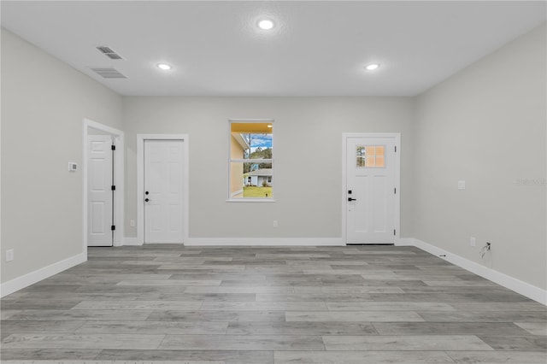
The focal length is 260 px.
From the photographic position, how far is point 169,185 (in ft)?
16.3

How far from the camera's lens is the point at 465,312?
2.37 m

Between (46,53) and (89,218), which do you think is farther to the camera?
(89,218)

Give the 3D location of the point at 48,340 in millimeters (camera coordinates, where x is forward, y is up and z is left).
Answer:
(1930, -1176, 1671)

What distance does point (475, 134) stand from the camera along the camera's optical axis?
137 inches

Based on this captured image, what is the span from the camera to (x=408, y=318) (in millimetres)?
2250

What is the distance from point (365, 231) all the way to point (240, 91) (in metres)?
3.45

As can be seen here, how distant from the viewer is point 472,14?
246 centimetres

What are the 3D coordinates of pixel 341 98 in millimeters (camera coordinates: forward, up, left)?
(4887, 1566, -1277)

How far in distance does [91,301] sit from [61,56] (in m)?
3.02

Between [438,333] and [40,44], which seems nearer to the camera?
[438,333]

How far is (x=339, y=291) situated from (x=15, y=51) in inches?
171

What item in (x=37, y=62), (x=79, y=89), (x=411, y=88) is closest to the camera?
(x=37, y=62)

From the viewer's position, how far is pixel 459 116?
12.4 ft

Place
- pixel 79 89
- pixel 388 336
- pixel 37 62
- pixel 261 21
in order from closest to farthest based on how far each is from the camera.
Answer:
pixel 388 336 < pixel 261 21 < pixel 37 62 < pixel 79 89

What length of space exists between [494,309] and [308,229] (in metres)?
2.87

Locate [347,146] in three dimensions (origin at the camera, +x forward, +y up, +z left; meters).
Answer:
(4.92, 0.67, -1.40)

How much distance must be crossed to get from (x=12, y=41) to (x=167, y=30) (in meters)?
1.68

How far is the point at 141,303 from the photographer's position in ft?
8.25

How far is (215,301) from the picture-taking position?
2568mm

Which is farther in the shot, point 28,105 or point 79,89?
point 79,89

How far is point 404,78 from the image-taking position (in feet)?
13.1

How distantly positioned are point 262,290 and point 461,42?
3.57 m
